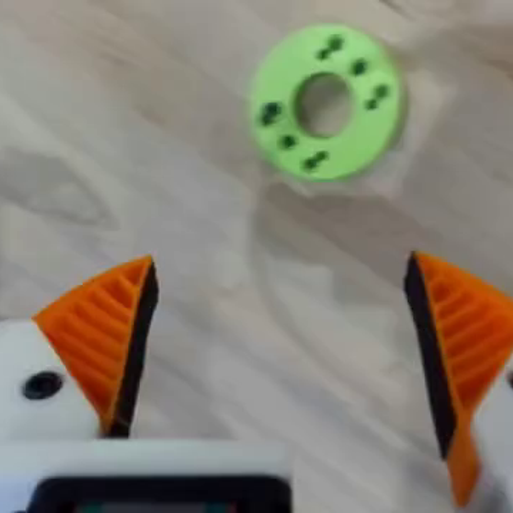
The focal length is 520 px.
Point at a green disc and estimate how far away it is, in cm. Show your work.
Location: (329, 49)
Opposite edges: (291, 174), (361, 32)
Apparent size = sqrt((361 - 291)**2 + (174 - 32)**2) = 158 px
Actual size ~ 8.8 cm
Distance = focal length * actual size / apparent size = 520 * 8.8 / 158 = 29.0 cm
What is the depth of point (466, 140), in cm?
30.9
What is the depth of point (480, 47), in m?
0.294
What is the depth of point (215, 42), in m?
0.328
